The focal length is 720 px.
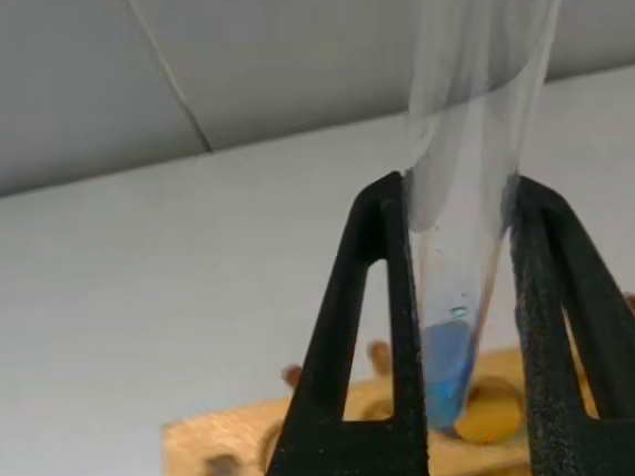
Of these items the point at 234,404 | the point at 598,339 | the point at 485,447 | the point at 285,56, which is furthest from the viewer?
the point at 285,56

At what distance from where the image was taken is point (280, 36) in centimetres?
36.6

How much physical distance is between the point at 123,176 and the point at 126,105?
0.043 meters

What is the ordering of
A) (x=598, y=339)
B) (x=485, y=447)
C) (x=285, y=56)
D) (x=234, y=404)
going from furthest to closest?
(x=285, y=56), (x=234, y=404), (x=485, y=447), (x=598, y=339)

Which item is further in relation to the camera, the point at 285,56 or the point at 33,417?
the point at 285,56

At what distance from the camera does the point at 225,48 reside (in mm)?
371

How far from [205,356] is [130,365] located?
0.037m

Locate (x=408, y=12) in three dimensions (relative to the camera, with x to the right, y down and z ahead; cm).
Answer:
(4.7, -11.4, 35.8)

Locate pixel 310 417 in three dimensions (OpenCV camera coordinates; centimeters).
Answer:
(-0.1, 2.1, 8.5)

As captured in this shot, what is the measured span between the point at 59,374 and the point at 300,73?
0.631ft

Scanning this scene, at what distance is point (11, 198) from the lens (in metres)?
0.427

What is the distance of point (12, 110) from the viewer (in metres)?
0.391

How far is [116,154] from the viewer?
42.3 centimetres

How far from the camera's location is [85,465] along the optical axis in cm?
33.2

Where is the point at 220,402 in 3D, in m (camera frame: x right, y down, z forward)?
(-0.043, 0.074, 0.333)

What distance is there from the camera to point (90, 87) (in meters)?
0.384

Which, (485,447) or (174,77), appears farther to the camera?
(174,77)

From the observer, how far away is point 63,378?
1.171ft

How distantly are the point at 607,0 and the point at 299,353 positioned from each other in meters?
0.238

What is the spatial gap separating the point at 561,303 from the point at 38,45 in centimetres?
32.5

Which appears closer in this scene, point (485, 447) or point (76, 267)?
point (485, 447)

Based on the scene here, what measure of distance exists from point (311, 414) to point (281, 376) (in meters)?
0.222

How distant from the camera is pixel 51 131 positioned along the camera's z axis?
0.406 meters
